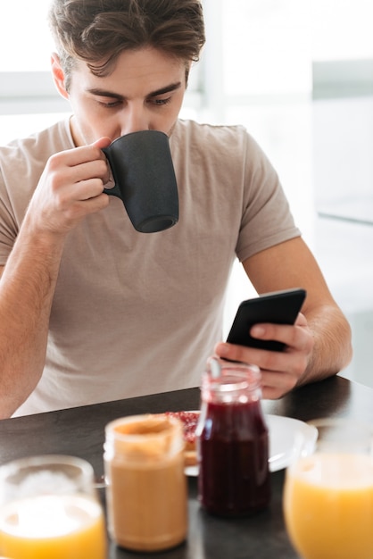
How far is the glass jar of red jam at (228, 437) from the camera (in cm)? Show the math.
Edges: (229, 362), (235, 516)
Real size ≈ 16.9 cm
Size in pixels = √((235 - 229)² + (516 - 362)²) = 154 px
Focal length ≈ 840 px
Distance = focal length × real size / size in pixels = 840 × 16.9 / 154 = 92.2 cm
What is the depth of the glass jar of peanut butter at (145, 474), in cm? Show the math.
Edges: (143, 415), (152, 551)
Real size ≈ 13.8 cm
Size in pixels = √((152 - 143)² + (551 - 415)²) = 136 px
Distance = focal length × real size / size in pixels = 840 × 13.8 / 136 = 85.2 cm
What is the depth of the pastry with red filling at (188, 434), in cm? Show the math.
Edges: (173, 412), (194, 466)
Real size ≈ 7.8 cm
Size in pixels = √((194 - 173)² + (466 - 412)²) = 58 px
Distance = focal length × real size / size in pixels = 840 × 7.8 / 58 = 113.0 cm
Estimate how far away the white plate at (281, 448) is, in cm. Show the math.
Edges: (185, 474), (317, 430)
Real size ≈ 18.3 cm
Size in pixels = √((317 - 185)² + (474 - 430)²) = 139 px
Distance = focal length × real size / size in pixels = 840 × 18.3 / 139 = 110.6 cm
